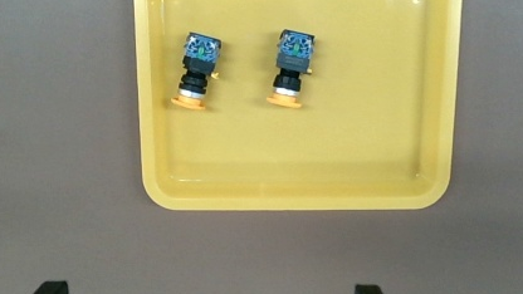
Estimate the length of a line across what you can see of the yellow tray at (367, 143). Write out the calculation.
Physical size ≈ 33.0 cm
Edges: (138, 84), (455, 84)
Size in the image = 455 − 138 = 317 px
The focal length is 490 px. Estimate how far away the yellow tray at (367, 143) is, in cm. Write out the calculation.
Depth = focal length × physical size / size in the image = 490 × 33.0 / 317 = 51.0 cm
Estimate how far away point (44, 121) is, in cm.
54.9
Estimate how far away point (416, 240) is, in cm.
56.7
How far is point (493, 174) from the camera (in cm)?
55.1
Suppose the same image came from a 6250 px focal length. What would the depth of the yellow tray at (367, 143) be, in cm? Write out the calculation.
Depth = focal length × physical size / size in the image = 6250 × 33.0 / 317 = 650.6 cm
